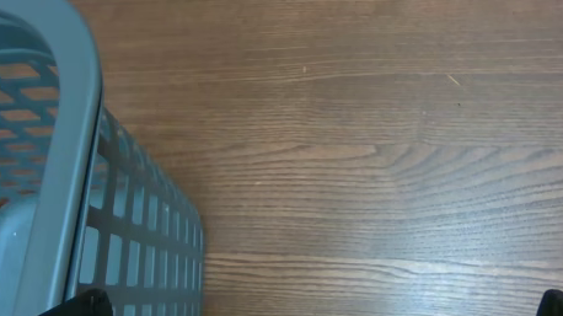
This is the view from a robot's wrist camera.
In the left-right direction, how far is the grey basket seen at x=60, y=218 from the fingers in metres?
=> Left: 0.096 m
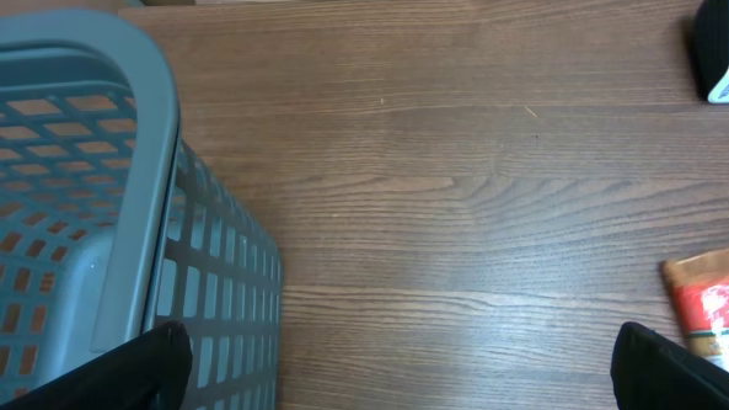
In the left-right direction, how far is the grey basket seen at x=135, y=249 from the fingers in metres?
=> Left: 0.097 m
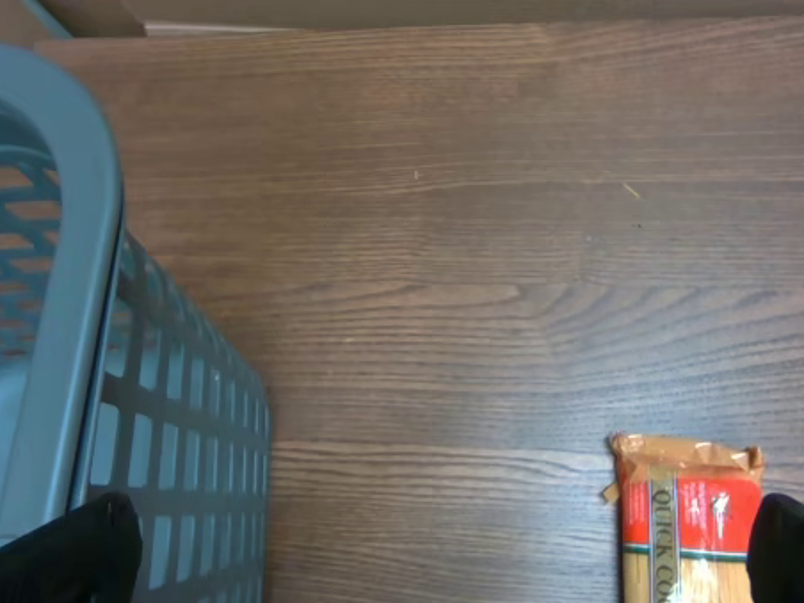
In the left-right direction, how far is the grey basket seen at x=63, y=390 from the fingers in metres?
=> Left: 0.096 m
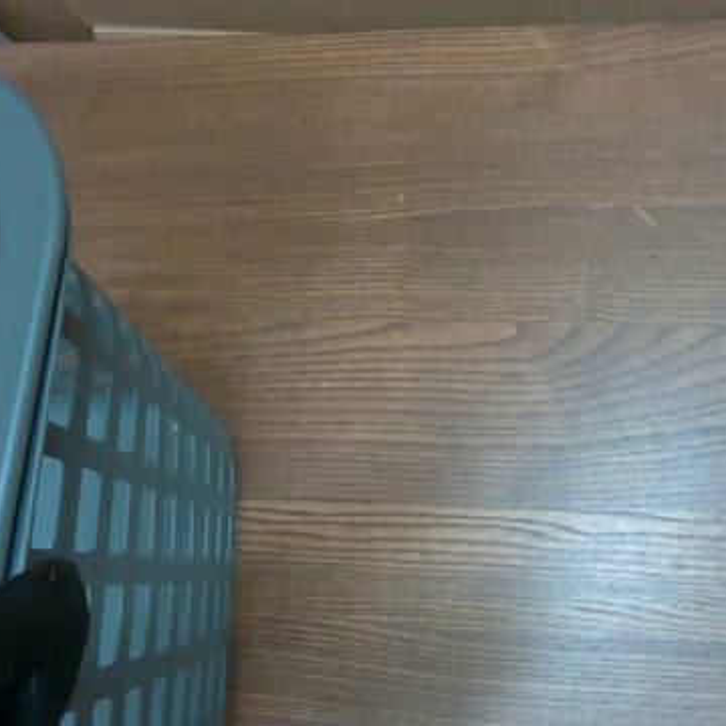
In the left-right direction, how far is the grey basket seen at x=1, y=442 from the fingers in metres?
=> Left: 0.096 m
